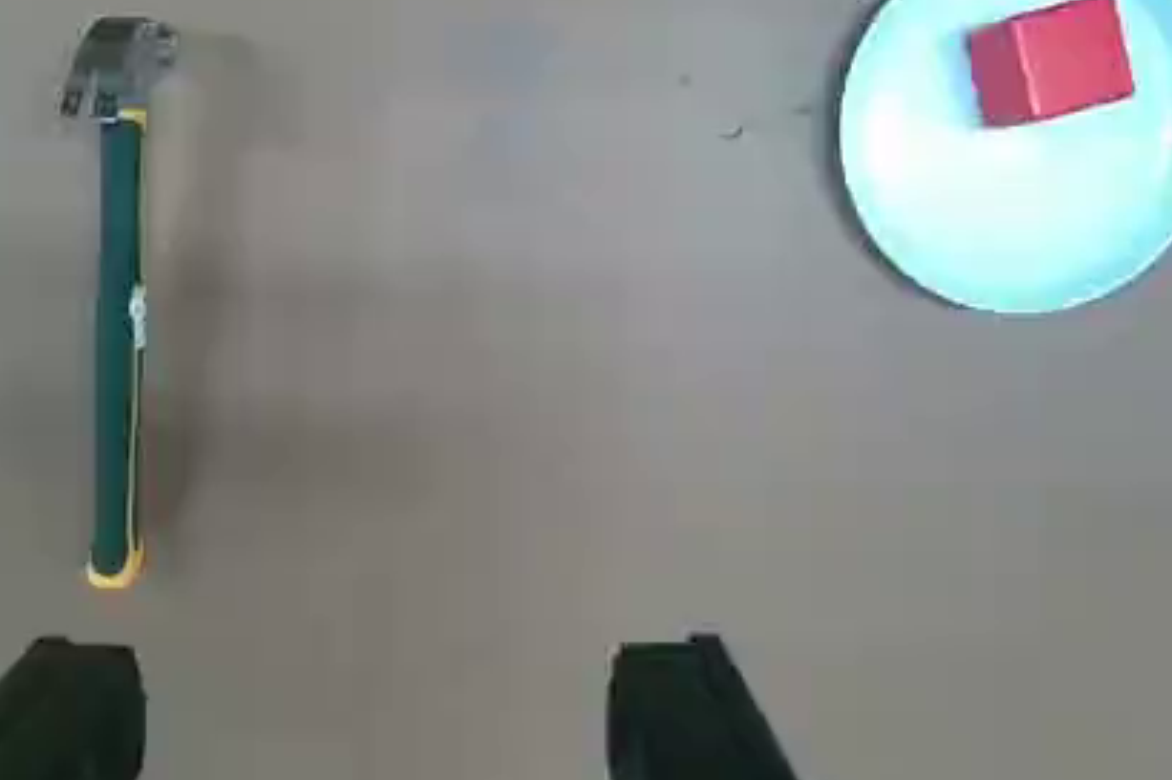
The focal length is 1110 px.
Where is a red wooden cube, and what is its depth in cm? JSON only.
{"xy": [1050, 61], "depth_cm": 49.7}
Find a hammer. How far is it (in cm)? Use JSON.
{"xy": [116, 342], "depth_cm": 53.0}
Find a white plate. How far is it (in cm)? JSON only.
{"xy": [1018, 213], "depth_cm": 55.4}
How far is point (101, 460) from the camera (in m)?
0.54
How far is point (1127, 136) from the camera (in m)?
0.55
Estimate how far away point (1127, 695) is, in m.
0.58
